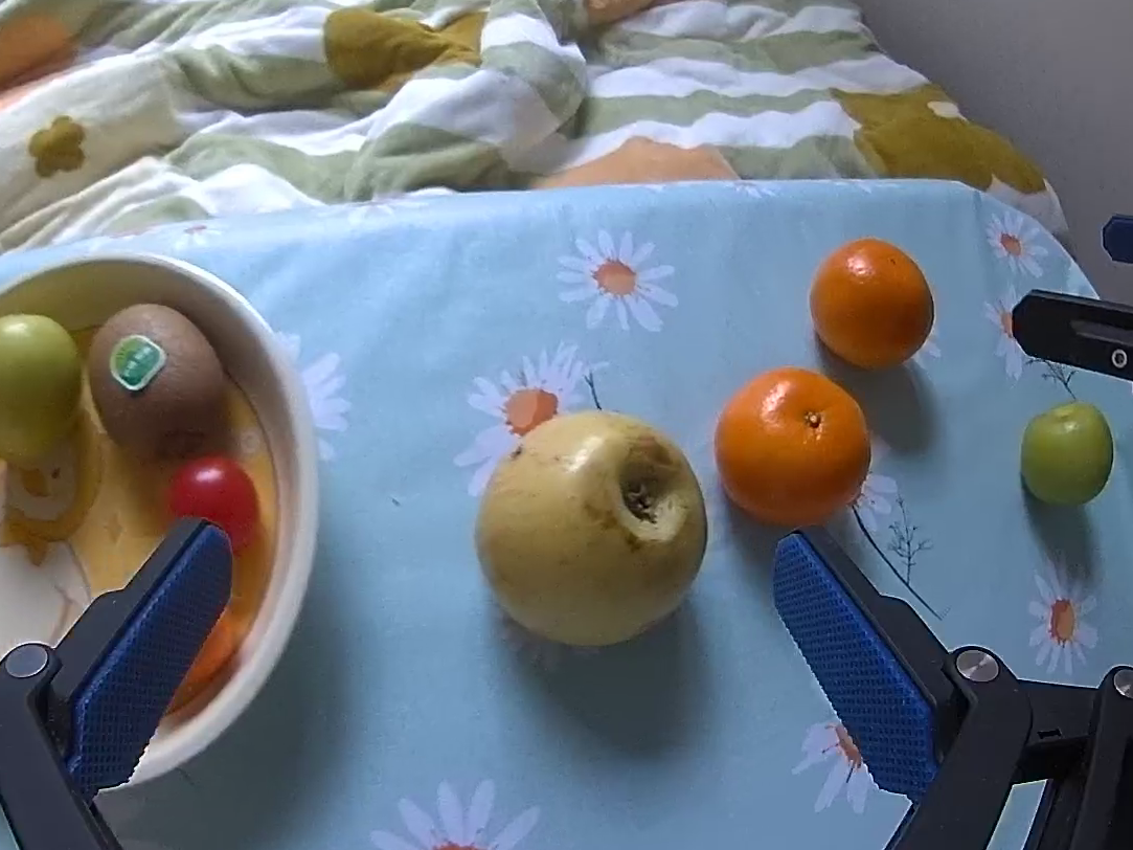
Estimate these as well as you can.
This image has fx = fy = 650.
- How wide does the large yellow apple measure?
[A] 7 centimetres
[B] 4 centimetres
- A
- Estimate the distance between the camera and the bowl.
[A] 28 centimetres
[B] 20 centimetres
- B
- Between the large yellow apple located at column 591, row 527 and the bowl located at column 291, row 433, how far is it?
[A] 10 centimetres
[B] 21 centimetres
[C] 5 centimetres
- A
